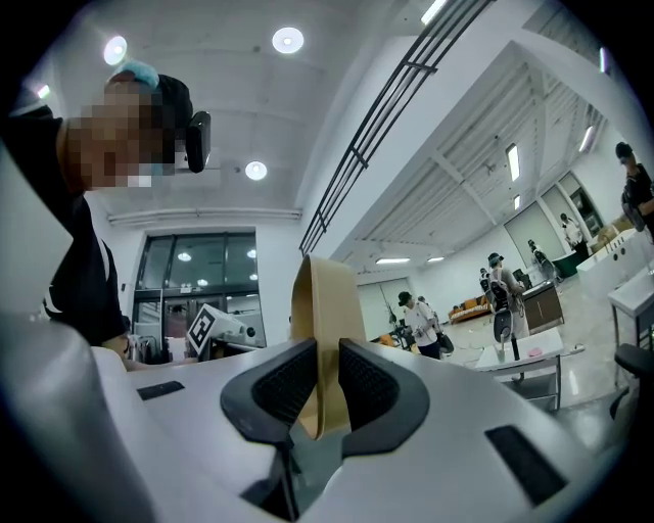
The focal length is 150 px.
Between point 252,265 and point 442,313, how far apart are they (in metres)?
7.187

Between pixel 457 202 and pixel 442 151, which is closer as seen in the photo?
pixel 442 151

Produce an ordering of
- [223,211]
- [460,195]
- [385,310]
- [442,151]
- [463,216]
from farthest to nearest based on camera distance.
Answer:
[385,310] > [223,211] > [463,216] > [460,195] > [442,151]

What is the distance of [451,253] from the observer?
505.0 centimetres

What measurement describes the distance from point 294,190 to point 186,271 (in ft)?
12.392

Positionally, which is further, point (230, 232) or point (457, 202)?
point (230, 232)

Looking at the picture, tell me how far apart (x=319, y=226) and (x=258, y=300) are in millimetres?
2406

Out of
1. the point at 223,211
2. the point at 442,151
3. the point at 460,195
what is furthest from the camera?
the point at 223,211

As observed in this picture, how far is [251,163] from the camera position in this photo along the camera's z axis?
304.3cm

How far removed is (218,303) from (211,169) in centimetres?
336.7

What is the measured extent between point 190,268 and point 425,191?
543.0 cm

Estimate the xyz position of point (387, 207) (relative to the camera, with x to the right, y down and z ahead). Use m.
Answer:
(0.903, -0.850, 2.190)

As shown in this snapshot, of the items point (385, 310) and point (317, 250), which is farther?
point (385, 310)

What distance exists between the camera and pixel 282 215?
14.863ft

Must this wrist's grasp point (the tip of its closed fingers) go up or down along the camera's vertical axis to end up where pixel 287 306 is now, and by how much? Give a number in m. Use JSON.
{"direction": "down", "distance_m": 1.023}

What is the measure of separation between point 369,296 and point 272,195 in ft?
14.392

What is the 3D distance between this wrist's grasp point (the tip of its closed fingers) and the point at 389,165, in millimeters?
1825

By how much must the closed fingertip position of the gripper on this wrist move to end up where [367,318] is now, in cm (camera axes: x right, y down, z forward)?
(118.4, 160.0, 434.8)

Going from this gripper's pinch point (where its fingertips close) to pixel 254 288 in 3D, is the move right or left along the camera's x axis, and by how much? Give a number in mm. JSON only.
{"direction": "left", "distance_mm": 1900}

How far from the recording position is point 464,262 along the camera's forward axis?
181.22 inches

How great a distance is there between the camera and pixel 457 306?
4.781 m

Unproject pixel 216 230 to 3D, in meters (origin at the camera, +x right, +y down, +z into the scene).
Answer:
(-3.255, -0.967, 3.855)

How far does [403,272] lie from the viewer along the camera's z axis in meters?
5.820

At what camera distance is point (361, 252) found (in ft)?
11.211

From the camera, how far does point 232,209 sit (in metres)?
3.773

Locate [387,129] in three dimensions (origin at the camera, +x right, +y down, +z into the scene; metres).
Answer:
(0.738, -1.675, 1.492)

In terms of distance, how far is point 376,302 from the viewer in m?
4.843
